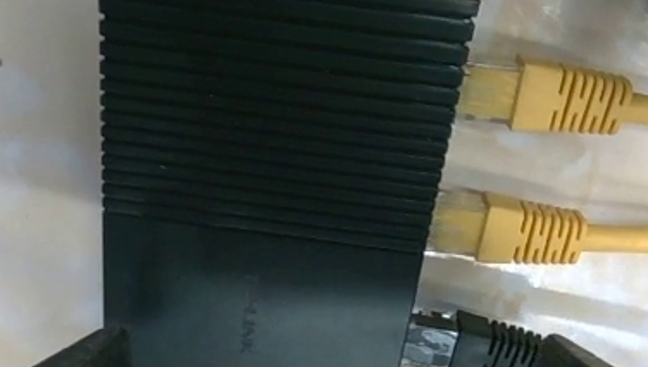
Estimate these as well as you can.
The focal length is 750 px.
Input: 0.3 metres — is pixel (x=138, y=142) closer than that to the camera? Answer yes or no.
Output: Yes
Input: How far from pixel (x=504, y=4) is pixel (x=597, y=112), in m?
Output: 0.030 metres
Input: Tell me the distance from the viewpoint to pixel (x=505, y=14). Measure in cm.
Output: 15.6 centimetres
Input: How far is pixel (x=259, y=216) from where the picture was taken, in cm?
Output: 14.5 centimetres
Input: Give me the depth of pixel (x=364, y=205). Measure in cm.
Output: 14.4 centimetres
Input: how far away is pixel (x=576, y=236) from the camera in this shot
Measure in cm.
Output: 15.6 centimetres
